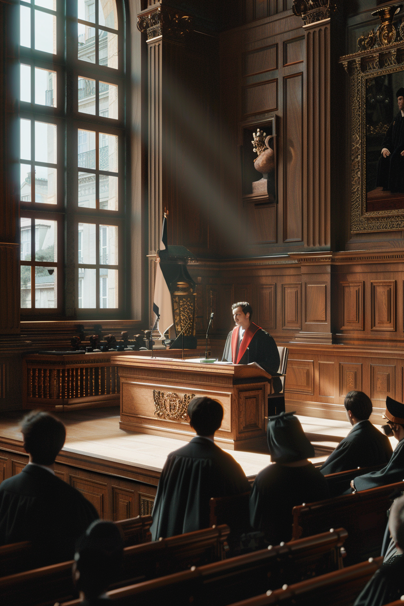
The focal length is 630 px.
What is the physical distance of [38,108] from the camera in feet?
27.2

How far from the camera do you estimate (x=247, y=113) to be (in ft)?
29.3

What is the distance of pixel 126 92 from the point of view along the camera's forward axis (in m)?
9.30

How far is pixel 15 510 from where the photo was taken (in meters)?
2.41

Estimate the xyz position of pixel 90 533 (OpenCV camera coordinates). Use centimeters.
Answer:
(-24, 50, 137)

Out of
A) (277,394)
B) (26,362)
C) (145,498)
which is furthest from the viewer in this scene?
(26,362)

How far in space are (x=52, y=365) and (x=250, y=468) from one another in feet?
11.5

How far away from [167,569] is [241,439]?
124 inches

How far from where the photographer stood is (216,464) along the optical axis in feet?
10.1

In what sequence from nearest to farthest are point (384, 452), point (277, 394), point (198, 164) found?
point (384, 452)
point (277, 394)
point (198, 164)

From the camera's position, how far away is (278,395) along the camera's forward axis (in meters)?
5.96

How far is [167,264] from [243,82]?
3077mm

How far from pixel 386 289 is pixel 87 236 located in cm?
416

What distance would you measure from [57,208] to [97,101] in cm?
173

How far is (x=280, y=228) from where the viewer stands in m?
8.55

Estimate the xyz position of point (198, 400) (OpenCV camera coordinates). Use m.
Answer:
(-0.02, 0.48, 3.11)

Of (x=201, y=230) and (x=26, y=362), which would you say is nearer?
(x=26, y=362)

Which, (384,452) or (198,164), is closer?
(384,452)

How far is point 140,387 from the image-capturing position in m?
6.38

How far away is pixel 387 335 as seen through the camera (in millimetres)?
7273

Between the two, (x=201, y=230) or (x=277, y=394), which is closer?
(x=277, y=394)

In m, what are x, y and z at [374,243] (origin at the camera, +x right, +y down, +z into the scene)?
(2.05, -0.71, 7.50)

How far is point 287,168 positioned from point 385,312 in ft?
7.94
